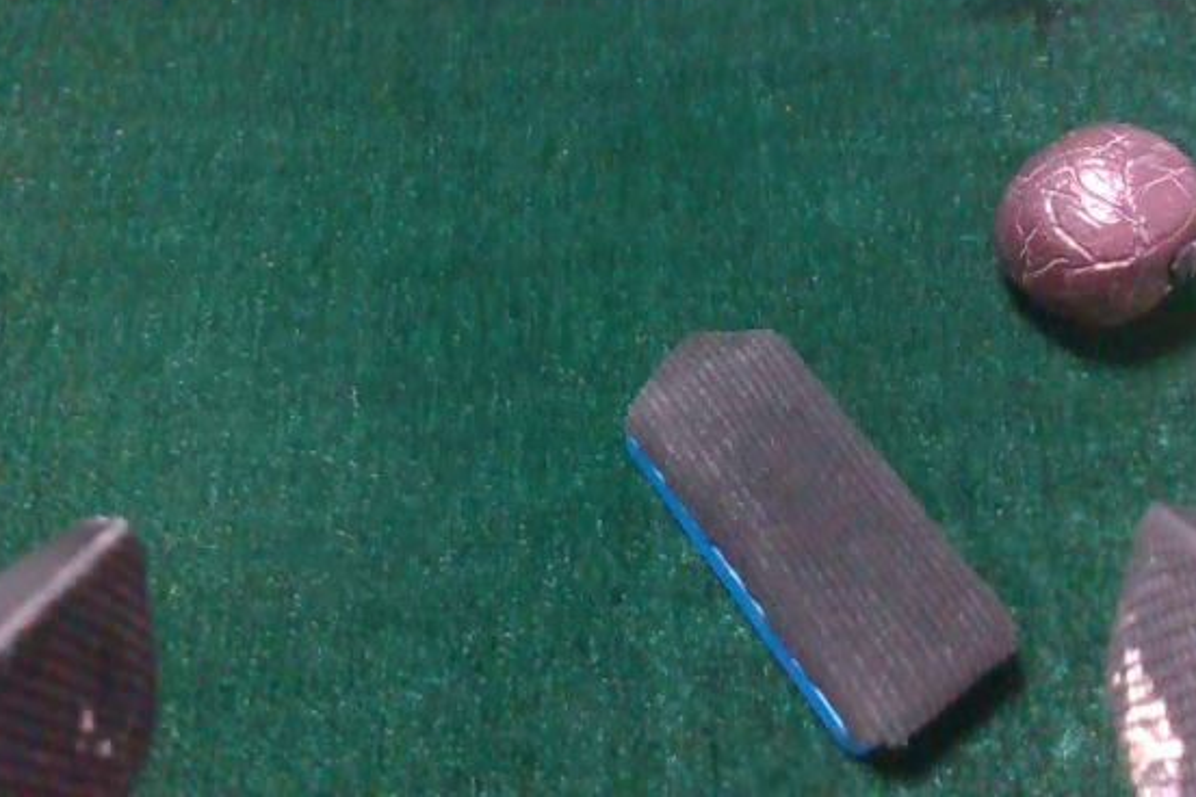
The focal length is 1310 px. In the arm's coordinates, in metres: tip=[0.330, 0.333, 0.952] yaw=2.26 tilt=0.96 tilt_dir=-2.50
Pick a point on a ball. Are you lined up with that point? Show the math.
Ball: pixel (1106, 221)
Spot straight below the gripper: below the picture
Offset right in the picture ≈ 0.157 m
Offset up in the picture ≈ 0.174 m
Picture right, in the arm's axes = (cos(yaw), sin(yaw)) = (cos(2.26), sin(2.26)) = (-0.636, 0.772)
Picture up, in the arm's axes = (-sin(yaw), cos(yaw)) = (-0.772, -0.636)
Move = offset right × picture right + offset up × picture up = 0.157 × (-0.636, 0.772) + 0.174 × (-0.772, -0.636) = (-0.234, 0.011) m
Goal = tip + move = (0.330, 0.333) + (-0.234, 0.011) = (0.096, 0.344) m
Length of the move = √((-0.234)² + 0.011²) = 0.234 m
Lined up (within 0.02 m)? 0.234 ≥ 0.02, so no
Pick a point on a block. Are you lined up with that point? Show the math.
Block: pixel (815, 538)
Spot straight below the gripper: below the picture
Offset right in the picture ≈ 0.070 m
Offset up in the picture ≈ 0.085 m
Picture right, in the arm's axes = (cos(yaw), sin(yaw)) = (cos(2.26), sin(2.26)) = (-0.636, 0.772)
Picture up, in the arm's axes = (-sin(yaw), cos(yaw)) = (-0.772, -0.636)
Move = offset right × picture right + offset up × picture up = 0.070 × (-0.636, 0.772) + 0.085 × (-0.772, -0.636) = (-0.110, 0.000) m
Goal = tip + move = (0.330, 0.333) + (-0.110, 0.000) = (0.220, 0.333) m
Length of the move = √((-0.110)² + 0.000²) = 0.110 m
Lined up (within 0.02 m)? 0.110 ≥ 0.02, so no
